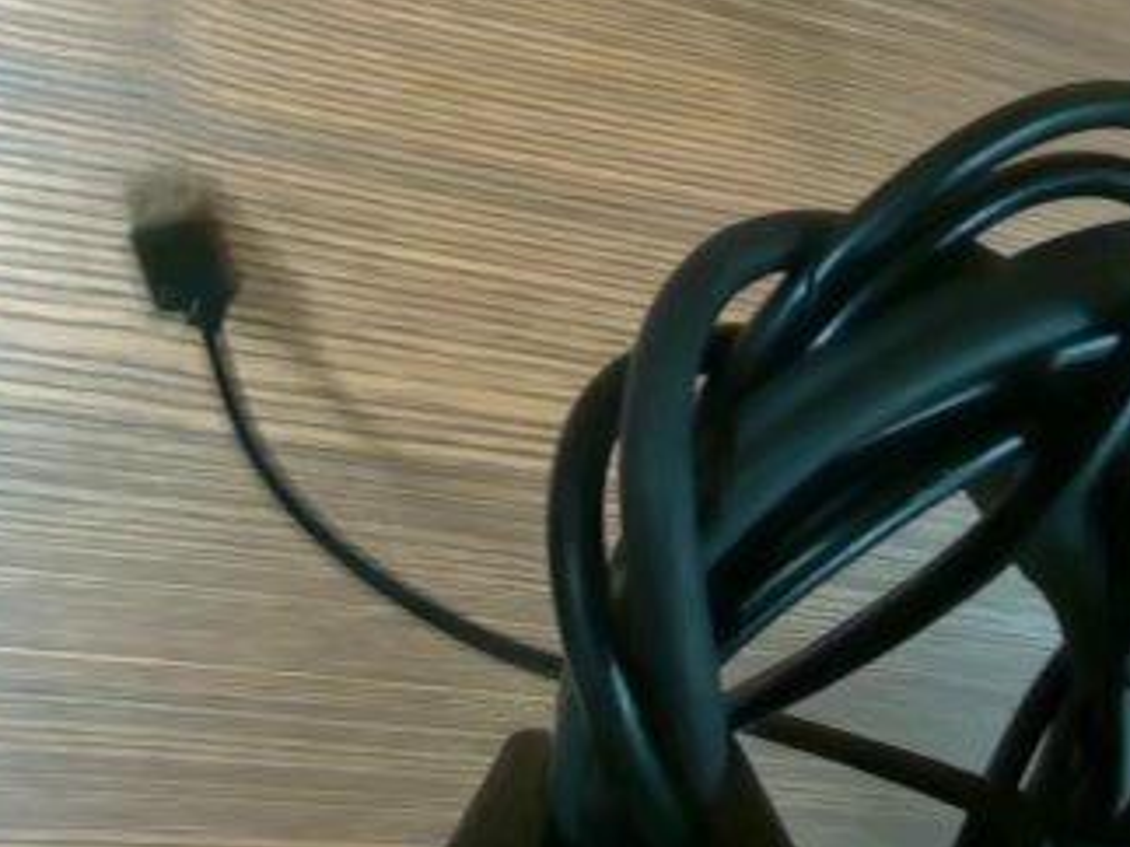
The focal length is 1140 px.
How wide is the small dark plug from the gripper's point of view? A rough figure will do. -> Probably around 16 mm.
How long is the small dark plug in reality? A rough figure will do. -> Somewhere around 28 mm.
From where this photo was taken, how far away is the small dark plug? A rough figure will do. -> About 212 mm.
